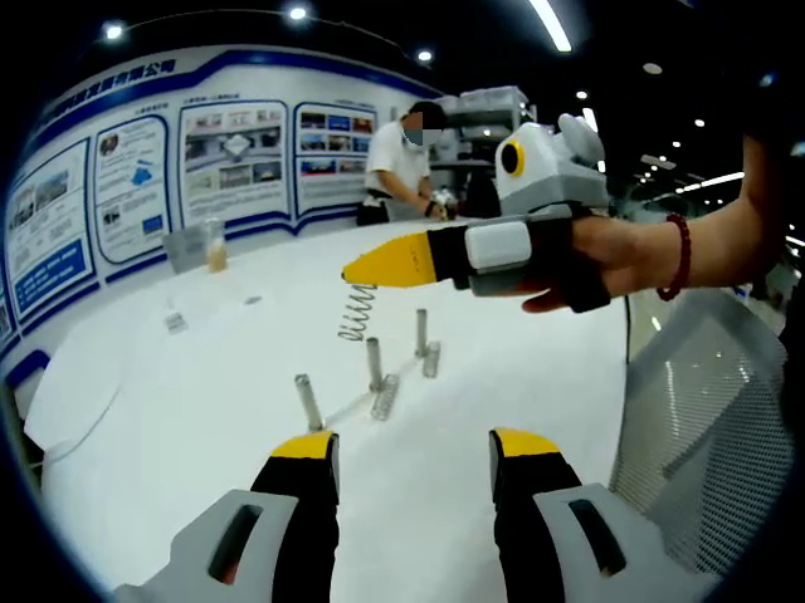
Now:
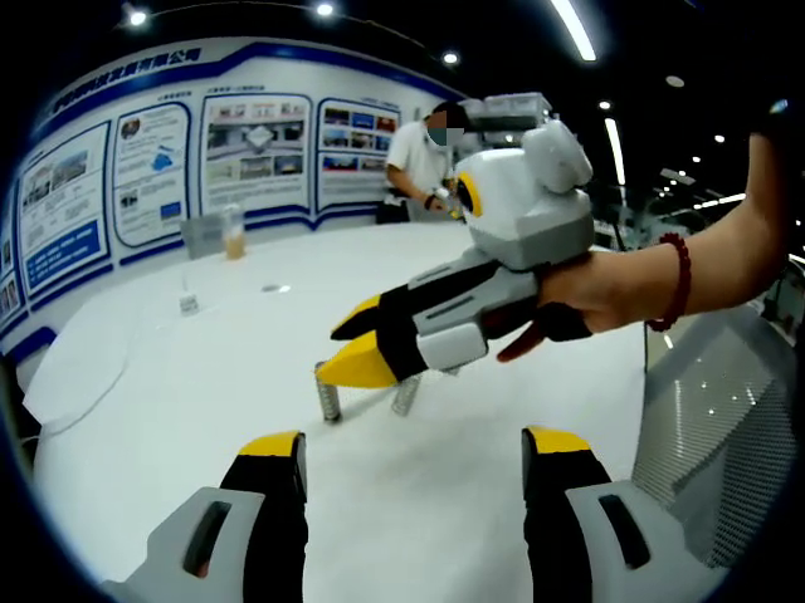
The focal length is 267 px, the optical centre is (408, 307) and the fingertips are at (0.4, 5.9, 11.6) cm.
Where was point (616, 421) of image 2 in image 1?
[600, 407]
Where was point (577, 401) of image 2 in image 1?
[560, 389]
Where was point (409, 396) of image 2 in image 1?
[388, 401]
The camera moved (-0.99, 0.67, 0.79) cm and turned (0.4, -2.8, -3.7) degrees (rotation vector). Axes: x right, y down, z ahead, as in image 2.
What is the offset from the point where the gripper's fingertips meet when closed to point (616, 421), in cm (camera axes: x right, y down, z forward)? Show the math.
Match in image 1: (600, 407)
Lens distortion: too large to triangulate
Depth ≈ 18.5 cm
Right of the camera ≈ 20.5 cm
Down from the camera ≈ 11.2 cm
From the fingertips = (right, down, depth) - fingertips = (20.5, 11.2, 18.5) - (0.4, 5.9, 11.6) = (20.1, 5.3, 6.9) cm
Between the fingers? no
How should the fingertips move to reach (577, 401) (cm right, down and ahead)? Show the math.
Match in image 1: (560, 389)
Lens distortion: too large to triangulate
Depth ≈ 22.1 cm
Right of the camera ≈ 17.3 cm
Down from the camera ≈ 9.6 cm
From the fingertips = (right, down, depth) - fingertips = (17.3, 9.6, 22.1) - (0.4, 5.9, 11.6) = (16.9, 3.7, 10.5) cm
Between the fingers? no
